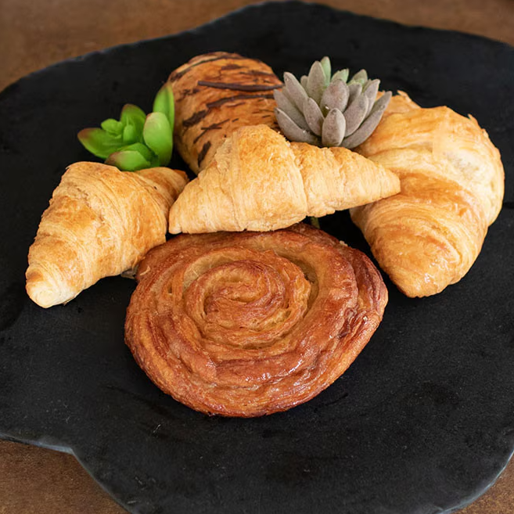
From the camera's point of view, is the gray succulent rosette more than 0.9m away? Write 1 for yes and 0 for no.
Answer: 0
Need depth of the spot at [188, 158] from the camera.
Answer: 0.697m.
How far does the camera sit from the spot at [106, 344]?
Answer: Roughly 0.623m from the viewpoint.
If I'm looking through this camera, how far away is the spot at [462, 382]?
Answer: Roughly 0.615m from the viewpoint.
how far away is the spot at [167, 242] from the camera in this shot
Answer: Maybe 0.651m.
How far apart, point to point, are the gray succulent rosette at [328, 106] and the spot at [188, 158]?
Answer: Somewhere around 0.079m.
